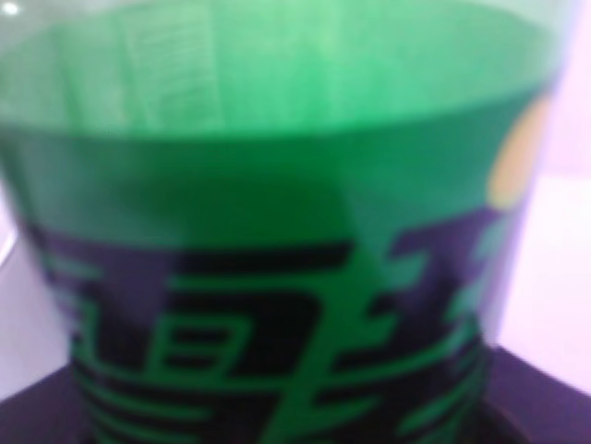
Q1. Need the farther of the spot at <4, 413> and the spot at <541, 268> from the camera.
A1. the spot at <541, 268>

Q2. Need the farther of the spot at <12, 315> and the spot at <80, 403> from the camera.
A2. the spot at <12, 315>

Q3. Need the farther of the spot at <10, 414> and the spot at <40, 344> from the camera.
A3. the spot at <40, 344>

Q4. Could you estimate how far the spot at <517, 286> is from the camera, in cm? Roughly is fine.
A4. ~20 cm

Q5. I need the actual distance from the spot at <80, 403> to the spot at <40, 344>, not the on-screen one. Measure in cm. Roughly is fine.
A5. ~15 cm

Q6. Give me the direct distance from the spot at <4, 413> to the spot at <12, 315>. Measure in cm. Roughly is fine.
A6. ~16 cm

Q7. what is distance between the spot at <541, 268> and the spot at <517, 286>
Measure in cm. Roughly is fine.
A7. ~2 cm

